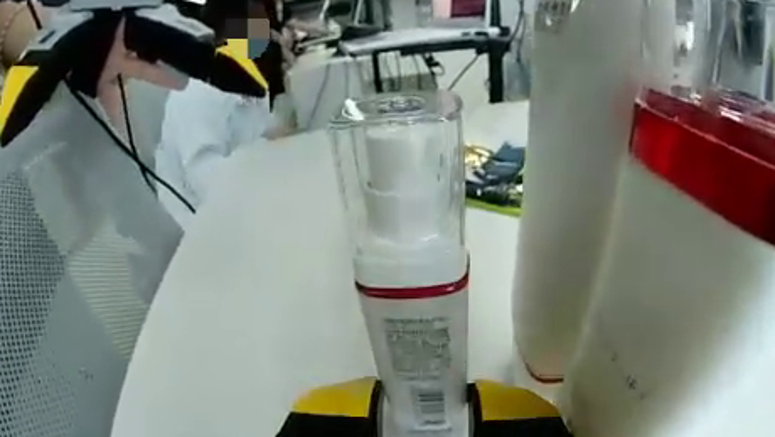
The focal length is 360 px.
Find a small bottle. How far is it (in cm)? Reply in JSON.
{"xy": [398, 149], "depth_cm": 6.6}
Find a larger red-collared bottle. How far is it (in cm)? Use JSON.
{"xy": [720, 284], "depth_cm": 3.3}
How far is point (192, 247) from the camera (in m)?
0.254
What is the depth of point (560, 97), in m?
0.078
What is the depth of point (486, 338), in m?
0.166
